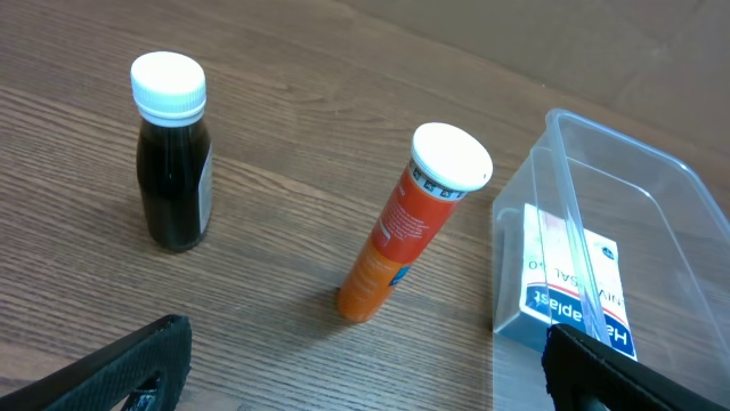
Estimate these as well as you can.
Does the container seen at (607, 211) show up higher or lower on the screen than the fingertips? Higher.
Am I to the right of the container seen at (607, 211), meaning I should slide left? No.
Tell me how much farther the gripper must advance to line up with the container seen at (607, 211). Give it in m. 0.234 m.
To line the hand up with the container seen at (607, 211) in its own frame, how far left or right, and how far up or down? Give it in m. Right by 0.224 m / down by 0.082 m.
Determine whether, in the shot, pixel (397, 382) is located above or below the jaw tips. Below.
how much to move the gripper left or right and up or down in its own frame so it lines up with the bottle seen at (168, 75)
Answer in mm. Left by 84 mm / up by 53 mm.
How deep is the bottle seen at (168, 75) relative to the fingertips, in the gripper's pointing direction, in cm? 9.5 cm.
